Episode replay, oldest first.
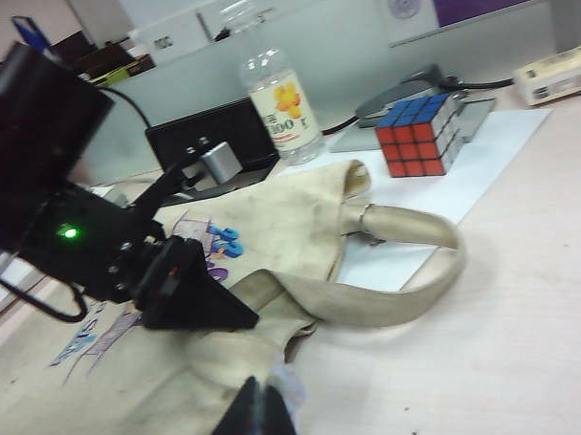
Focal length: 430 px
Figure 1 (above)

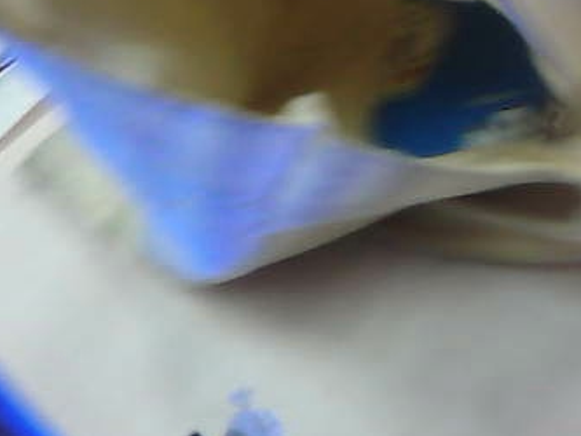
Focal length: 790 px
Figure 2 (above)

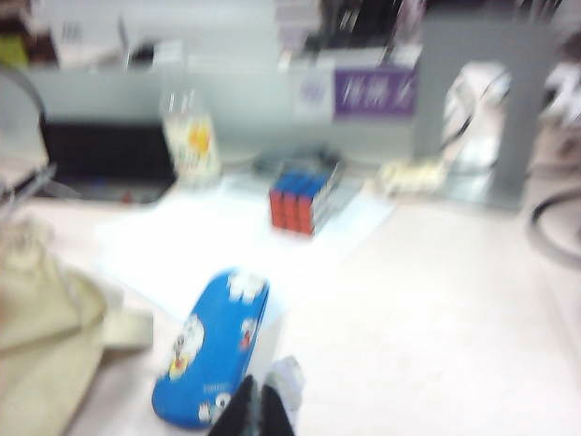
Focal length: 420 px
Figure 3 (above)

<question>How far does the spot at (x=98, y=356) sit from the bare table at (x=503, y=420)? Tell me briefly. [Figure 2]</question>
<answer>About 172 millimetres apart.</answer>
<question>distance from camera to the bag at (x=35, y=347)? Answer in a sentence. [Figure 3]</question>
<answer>It's about 369 millimetres away.</answer>
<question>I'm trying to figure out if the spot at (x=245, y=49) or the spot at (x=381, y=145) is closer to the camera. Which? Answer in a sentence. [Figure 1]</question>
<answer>The spot at (x=381, y=145) is nearer.</answer>
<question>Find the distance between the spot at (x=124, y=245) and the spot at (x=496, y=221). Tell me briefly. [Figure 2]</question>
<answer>Around 186 millimetres, point to point.</answer>
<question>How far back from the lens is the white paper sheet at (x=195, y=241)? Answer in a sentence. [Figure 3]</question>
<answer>The white paper sheet at (x=195, y=241) sits about 518 millimetres away.</answer>
